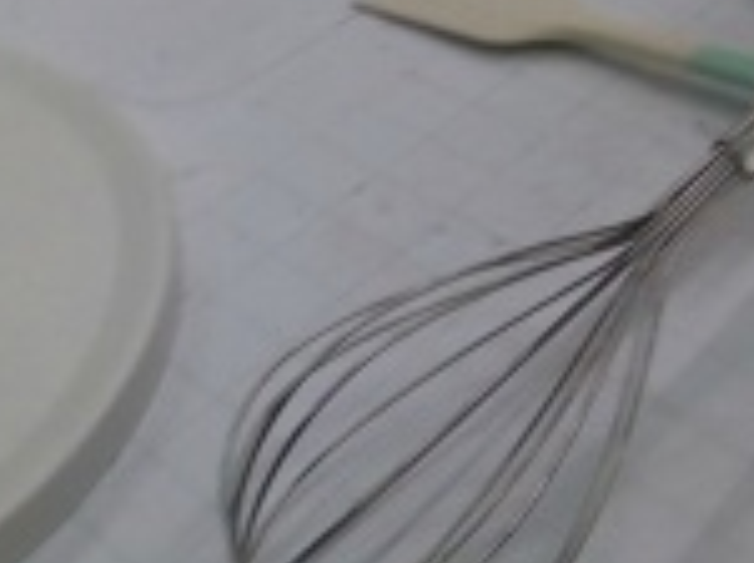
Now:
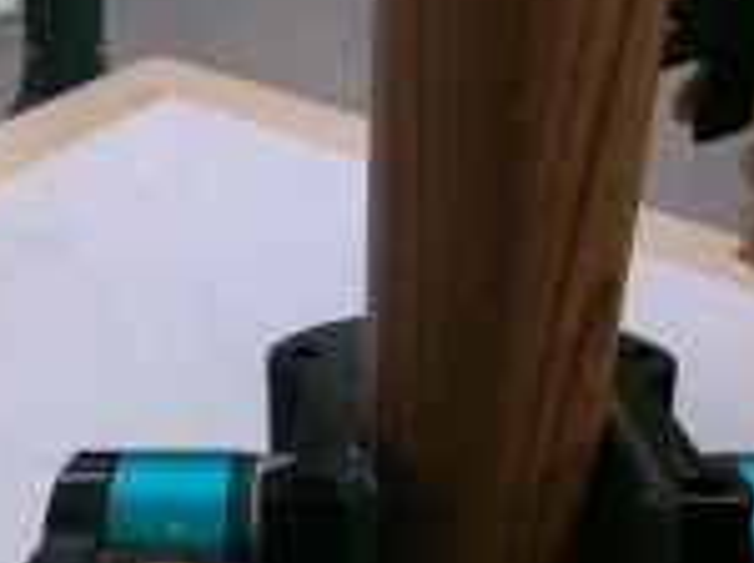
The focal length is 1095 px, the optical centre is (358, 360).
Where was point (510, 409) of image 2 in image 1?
moved
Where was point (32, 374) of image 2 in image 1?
out of view
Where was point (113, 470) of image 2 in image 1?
on the gripper
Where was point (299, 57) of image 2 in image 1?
out of view
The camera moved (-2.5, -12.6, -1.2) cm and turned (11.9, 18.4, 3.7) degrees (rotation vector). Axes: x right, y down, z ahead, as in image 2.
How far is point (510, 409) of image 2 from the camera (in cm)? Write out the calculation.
In image 1: it moved, so can't triangulate
Depth ≈ 8.2 cm
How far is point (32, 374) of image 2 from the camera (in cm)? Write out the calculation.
In image 1: out of view, so can't triangulate
Depth ≈ 45.5 cm
